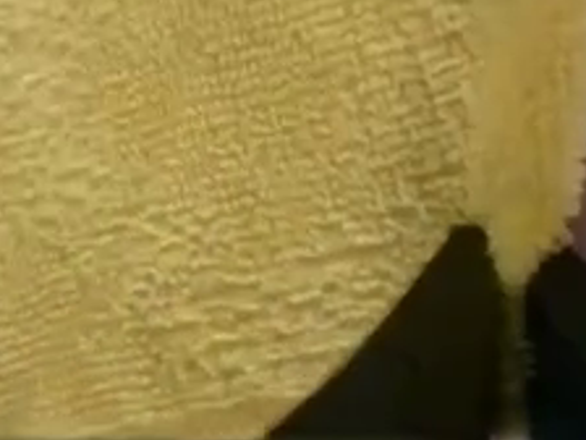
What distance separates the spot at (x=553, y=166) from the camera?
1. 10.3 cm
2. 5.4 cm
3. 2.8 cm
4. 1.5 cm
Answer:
1.
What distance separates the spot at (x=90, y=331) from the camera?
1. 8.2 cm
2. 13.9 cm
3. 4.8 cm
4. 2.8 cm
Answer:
2.
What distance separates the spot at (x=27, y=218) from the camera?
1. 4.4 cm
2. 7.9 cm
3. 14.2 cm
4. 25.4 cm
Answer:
3.
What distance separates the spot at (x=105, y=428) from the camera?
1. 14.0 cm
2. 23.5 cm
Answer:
1.
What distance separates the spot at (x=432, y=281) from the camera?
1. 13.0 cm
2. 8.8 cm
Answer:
2.
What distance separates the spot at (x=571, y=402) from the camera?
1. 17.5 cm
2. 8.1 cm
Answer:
2.
